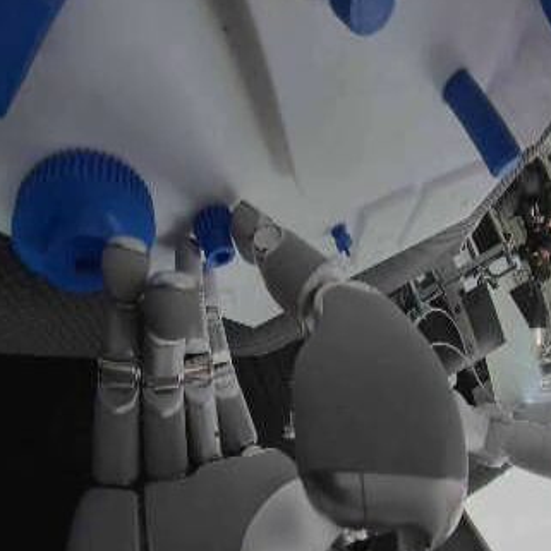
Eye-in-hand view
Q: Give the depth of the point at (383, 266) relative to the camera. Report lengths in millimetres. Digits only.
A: 371
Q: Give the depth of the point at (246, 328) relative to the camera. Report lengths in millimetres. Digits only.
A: 358
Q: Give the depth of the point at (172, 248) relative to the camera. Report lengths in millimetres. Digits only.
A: 126
